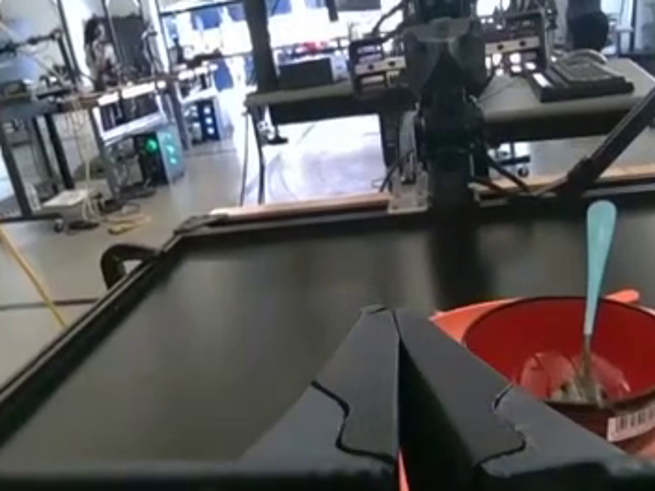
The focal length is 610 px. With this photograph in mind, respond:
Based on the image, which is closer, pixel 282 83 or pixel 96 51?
pixel 282 83

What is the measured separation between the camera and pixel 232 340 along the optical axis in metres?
0.56

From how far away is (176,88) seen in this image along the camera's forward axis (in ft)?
16.79

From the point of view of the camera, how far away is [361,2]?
1.14 meters

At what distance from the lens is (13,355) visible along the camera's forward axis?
264.7 cm

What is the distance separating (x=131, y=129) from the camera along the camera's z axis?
473.3 cm

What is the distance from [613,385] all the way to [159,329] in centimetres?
42.3

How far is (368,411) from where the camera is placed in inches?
2.66

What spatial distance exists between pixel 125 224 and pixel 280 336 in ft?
12.21

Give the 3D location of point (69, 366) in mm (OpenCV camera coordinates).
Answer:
(-238, 112, 565)

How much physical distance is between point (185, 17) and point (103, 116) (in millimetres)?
1104

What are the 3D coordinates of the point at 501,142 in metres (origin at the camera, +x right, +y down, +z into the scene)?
(0.318, -0.188, 1.094)

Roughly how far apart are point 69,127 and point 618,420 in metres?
5.14

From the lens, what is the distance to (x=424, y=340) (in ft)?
0.29

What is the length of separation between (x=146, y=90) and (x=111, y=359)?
4.64 meters

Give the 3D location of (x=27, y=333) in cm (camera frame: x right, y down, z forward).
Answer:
(-139.7, 40.7, 283.7)

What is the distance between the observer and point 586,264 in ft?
1.90

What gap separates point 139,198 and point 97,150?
596 mm

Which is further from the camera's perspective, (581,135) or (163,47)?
(163,47)

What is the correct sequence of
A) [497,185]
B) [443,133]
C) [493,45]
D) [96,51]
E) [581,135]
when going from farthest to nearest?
1. [96,51]
2. [581,135]
3. [497,185]
4. [443,133]
5. [493,45]

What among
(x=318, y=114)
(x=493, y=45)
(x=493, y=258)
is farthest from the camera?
(x=318, y=114)

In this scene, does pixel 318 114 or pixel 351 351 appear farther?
pixel 318 114

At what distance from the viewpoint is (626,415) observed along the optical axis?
11.15 inches
